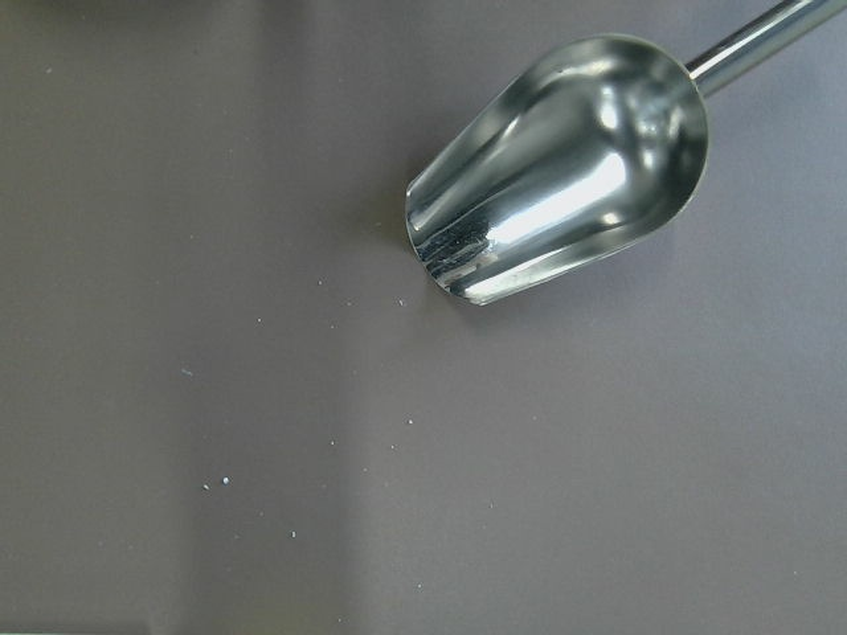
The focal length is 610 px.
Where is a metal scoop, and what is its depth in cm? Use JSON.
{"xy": [584, 158], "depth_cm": 29.3}
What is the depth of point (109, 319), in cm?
32.0
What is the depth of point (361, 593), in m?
0.321
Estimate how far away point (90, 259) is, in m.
0.320
